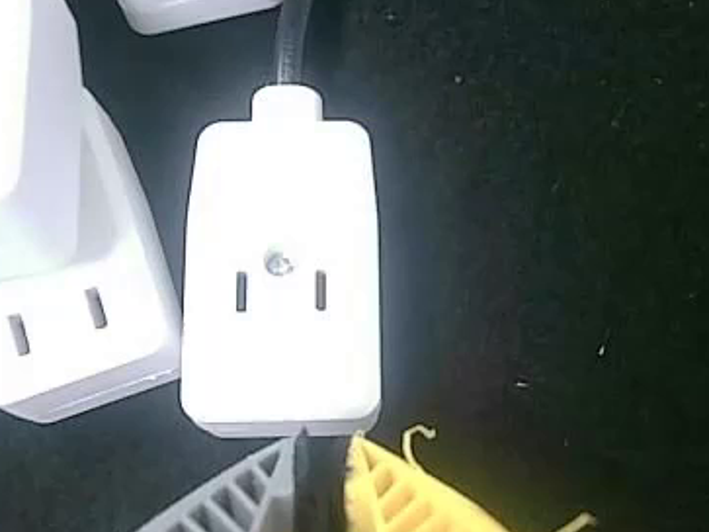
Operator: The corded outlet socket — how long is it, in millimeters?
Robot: Looks like 60 mm.
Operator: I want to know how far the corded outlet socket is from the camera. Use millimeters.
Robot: It's about 137 mm away.
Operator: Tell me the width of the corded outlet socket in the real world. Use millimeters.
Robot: My estimate is 30 mm.
